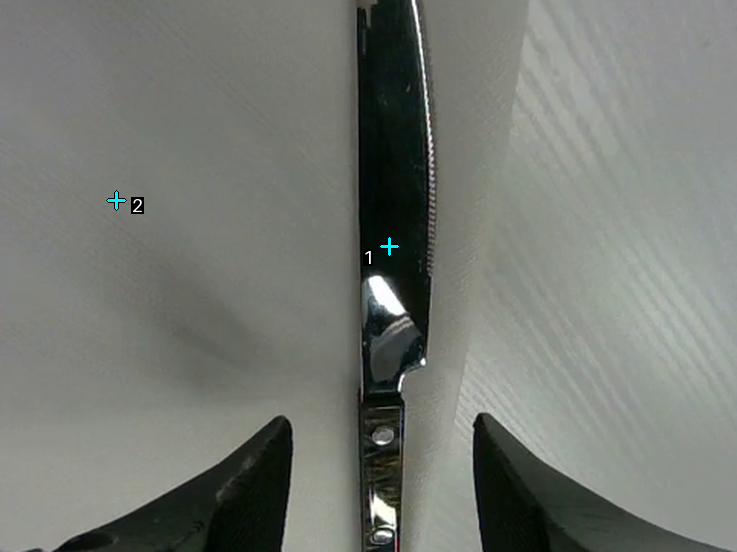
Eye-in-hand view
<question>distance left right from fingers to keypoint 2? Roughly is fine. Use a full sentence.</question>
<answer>The off-center distance of keypoint 2 from the gripper centerline is 5cm left.</answer>
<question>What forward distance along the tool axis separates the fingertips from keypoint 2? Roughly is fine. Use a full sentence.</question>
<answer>Projected onto the approach axis, the distance from the fingertips to keypoint 2 comes to 2cm.</answer>
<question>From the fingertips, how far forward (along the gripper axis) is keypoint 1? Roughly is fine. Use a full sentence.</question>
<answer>The forward distance from the fingertips along the tool axis to keypoint 1 is 2cm.</answer>
